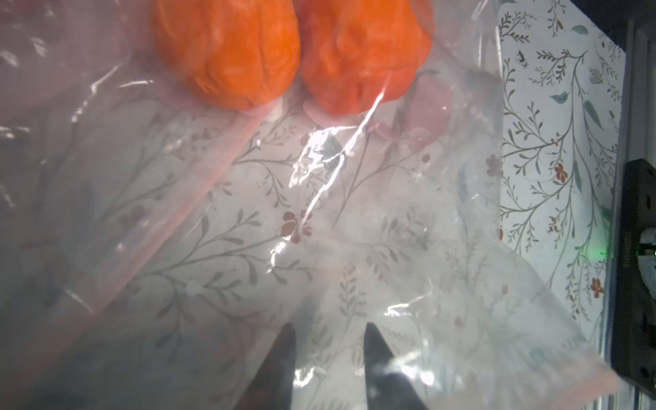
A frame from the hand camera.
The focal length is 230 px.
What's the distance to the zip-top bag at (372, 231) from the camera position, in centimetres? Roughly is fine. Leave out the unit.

14

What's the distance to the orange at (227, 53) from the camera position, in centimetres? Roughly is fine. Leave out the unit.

9

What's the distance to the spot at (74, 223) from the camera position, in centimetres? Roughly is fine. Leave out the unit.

10

